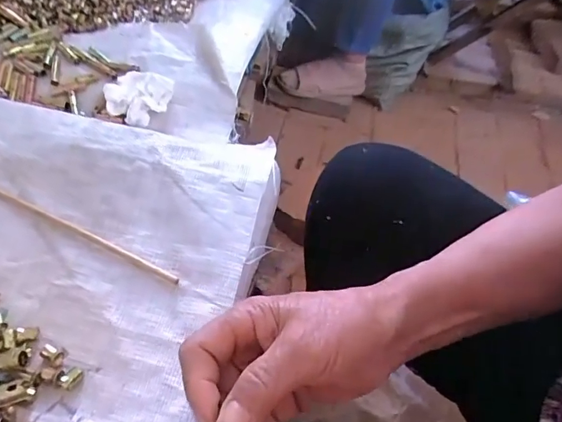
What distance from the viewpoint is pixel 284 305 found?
0.253 metres

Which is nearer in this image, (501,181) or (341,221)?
(341,221)

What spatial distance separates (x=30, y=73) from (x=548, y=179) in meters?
1.468

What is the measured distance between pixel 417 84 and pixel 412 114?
91 millimetres

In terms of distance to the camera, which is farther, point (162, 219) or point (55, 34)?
point (55, 34)

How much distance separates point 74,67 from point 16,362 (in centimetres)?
34.3

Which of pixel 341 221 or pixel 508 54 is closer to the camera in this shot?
pixel 341 221

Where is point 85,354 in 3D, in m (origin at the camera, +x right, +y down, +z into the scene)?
(-0.133, 0.098, 0.293)

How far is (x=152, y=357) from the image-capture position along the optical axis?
298mm

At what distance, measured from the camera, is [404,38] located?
4.258ft

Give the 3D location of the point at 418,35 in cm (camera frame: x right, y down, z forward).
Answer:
(39.1, -50.1, 131.3)

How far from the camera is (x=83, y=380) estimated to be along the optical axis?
0.927 feet

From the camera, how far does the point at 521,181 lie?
145.3 cm

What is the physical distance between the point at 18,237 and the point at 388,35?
3.878 feet

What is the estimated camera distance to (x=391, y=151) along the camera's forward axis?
45.1 centimetres

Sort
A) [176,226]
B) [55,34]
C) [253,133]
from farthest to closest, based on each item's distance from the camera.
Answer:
[253,133] > [55,34] > [176,226]

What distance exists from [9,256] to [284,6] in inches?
19.30

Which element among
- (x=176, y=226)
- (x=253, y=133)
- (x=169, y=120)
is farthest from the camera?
(x=253, y=133)

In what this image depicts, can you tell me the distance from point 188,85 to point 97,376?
311 millimetres

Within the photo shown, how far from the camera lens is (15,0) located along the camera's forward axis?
529 mm

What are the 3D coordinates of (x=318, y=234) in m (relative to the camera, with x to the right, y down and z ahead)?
(0.043, 0.027, 0.516)

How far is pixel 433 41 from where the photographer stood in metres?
1.361

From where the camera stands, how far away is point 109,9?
0.541 m
